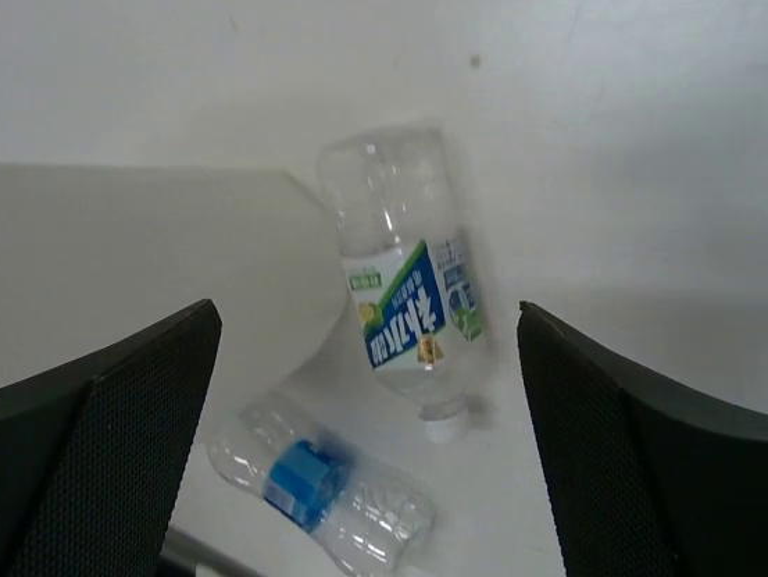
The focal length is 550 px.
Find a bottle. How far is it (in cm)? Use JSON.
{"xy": [345, 499], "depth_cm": 44.7}
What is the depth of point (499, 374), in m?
0.359
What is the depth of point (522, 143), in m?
0.318
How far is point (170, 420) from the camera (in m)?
0.116
